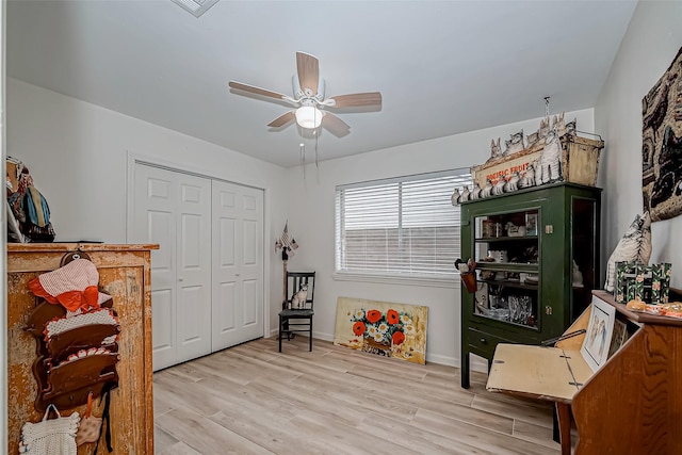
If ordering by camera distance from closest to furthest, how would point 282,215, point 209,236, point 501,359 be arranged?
point 501,359, point 209,236, point 282,215

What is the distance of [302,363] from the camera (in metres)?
3.24

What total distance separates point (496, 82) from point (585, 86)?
27.6 inches

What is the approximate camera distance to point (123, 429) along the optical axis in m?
1.36

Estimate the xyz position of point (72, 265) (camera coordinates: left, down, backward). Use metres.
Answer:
(1.08, 0.15, -1.22)

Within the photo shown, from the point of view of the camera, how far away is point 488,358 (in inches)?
95.8

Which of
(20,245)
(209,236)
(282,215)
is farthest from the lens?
(282,215)

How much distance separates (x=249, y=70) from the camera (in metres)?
2.03

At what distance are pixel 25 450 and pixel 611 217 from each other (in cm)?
335

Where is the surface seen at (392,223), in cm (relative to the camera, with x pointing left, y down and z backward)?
(-63, -5, -369)

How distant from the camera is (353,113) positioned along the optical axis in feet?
8.81

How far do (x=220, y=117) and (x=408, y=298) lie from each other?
2739mm

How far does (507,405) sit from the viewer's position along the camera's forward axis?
2369mm

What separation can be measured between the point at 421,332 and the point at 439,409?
3.42 ft

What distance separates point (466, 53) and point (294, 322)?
3686 millimetres

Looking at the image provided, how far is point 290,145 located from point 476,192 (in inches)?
82.7

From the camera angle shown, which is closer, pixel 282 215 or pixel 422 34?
pixel 422 34

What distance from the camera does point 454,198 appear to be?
2.89 meters

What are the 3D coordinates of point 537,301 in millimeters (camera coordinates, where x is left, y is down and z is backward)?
(-1400, 524, -2150)

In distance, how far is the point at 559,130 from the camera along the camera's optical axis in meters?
2.04

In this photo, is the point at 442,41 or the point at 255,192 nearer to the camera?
the point at 442,41

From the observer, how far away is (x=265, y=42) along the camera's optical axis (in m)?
1.75
